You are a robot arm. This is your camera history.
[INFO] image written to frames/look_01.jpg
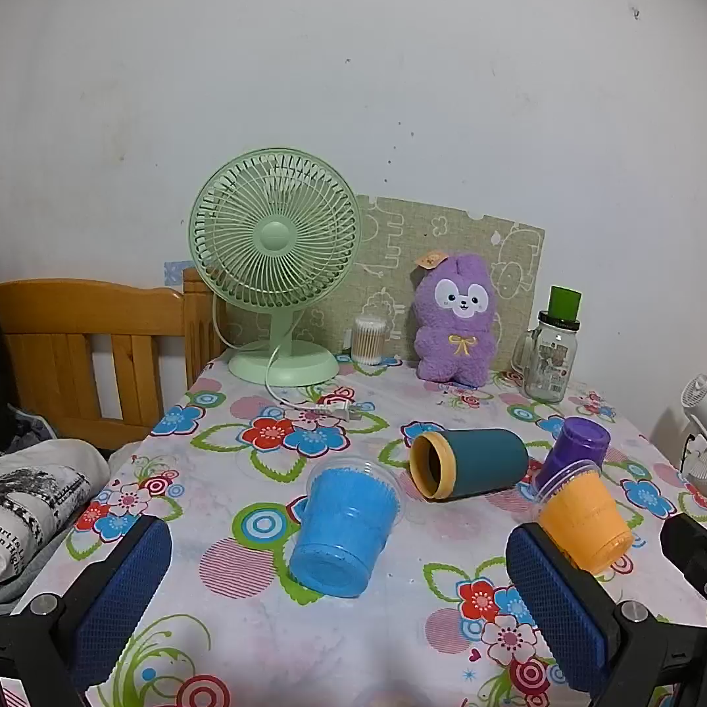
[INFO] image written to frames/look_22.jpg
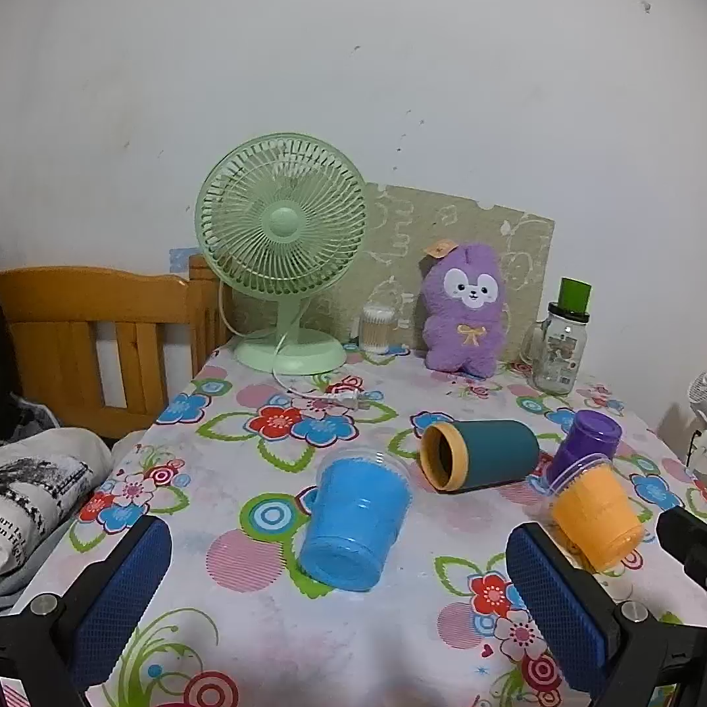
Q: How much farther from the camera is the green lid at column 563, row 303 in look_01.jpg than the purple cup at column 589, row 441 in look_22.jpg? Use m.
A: 0.221 m
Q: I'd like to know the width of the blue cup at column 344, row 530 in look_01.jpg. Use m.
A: about 0.059 m
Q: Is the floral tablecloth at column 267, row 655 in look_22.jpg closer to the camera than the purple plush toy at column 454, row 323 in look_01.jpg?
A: yes
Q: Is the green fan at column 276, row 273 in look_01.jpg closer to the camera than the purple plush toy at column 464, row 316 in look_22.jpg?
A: yes
